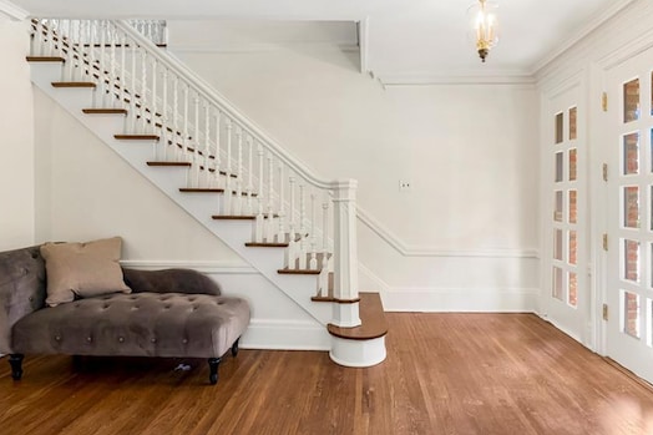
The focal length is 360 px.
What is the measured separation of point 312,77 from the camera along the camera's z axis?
3.72m

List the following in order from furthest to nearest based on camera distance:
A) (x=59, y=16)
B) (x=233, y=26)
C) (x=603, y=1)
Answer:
(x=233, y=26) → (x=59, y=16) → (x=603, y=1)

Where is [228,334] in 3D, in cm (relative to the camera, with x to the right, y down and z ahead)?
(-62, 75, 237)

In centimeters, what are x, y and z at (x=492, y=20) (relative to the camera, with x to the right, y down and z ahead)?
(95, -112, 193)

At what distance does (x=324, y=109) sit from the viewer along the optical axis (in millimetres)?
3736

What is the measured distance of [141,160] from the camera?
9.64ft

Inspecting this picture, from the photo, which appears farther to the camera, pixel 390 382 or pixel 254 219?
pixel 254 219

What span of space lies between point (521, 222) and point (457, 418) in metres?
2.42

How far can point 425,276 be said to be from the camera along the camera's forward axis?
12.1 feet

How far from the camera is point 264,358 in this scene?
8.80 ft

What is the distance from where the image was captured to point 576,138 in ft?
9.35

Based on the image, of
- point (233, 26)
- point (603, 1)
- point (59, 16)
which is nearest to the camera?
point (603, 1)

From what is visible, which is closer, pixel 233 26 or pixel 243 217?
pixel 243 217

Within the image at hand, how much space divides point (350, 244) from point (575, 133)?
217cm

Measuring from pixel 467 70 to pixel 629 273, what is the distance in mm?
2313

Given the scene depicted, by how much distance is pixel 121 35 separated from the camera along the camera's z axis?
3.28 m

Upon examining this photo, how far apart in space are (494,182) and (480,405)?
236 cm

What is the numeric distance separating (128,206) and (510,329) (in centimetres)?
339

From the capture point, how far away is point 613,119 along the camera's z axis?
2.41m

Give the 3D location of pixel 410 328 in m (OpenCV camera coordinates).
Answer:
(0.76, 0.99, 3.20)

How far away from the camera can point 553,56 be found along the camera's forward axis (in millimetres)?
3051

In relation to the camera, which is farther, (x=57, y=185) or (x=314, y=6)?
(x=57, y=185)

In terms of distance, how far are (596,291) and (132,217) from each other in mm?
3645
